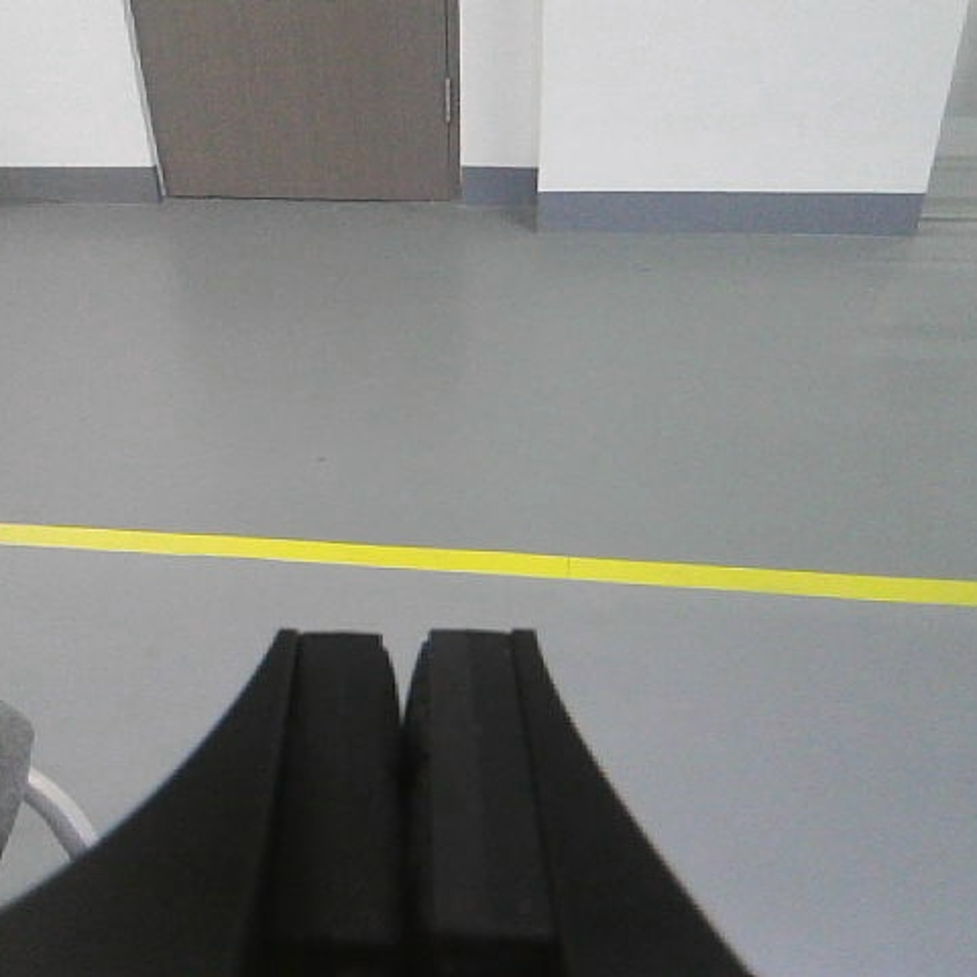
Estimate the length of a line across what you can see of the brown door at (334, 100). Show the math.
Actual span ≈ 92.6 cm
Edge pixels: (147, 100), (458, 100)
Span in the image = 458 - 147 = 311 px
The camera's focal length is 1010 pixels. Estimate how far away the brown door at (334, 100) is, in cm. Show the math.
Distance from the camera = focal length * actual span / span in the image = 1010 * 92.6 / 311 = 300.7 cm
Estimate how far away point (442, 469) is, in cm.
177.9
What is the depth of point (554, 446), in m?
1.816
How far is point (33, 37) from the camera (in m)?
2.945
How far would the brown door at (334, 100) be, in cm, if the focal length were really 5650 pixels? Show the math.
Distance from the camera = focal length * actual span / span in the image = 5650 * 92.6 / 311 = 1682.3 cm
